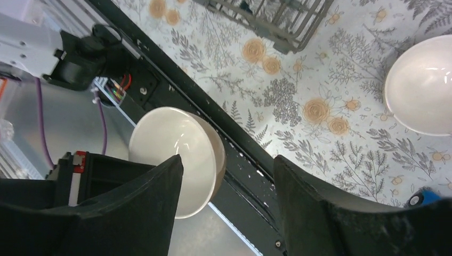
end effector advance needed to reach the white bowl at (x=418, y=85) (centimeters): 17.3
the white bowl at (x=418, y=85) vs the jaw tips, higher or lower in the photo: higher
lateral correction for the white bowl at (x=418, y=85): right
